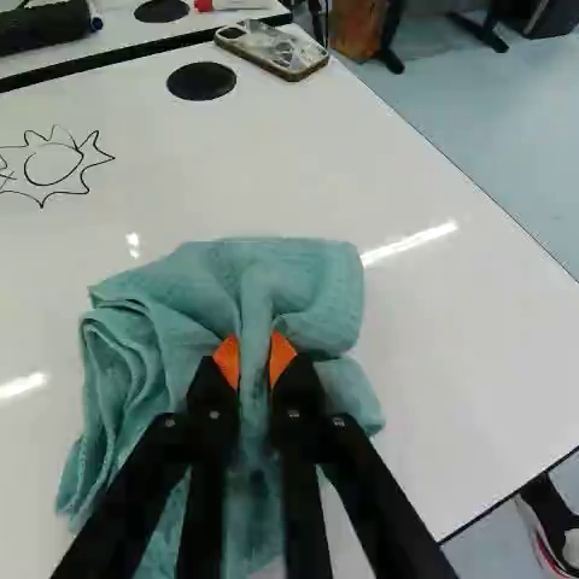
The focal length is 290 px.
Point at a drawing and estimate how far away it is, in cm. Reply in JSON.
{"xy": [50, 165], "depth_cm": 30.5}
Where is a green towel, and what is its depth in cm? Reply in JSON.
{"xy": [138, 325], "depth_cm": 18.4}
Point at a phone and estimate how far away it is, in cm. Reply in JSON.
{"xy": [293, 57], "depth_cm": 37.8}
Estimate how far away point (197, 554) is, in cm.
7.9
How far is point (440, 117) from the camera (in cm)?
161.8
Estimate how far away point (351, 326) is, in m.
0.161
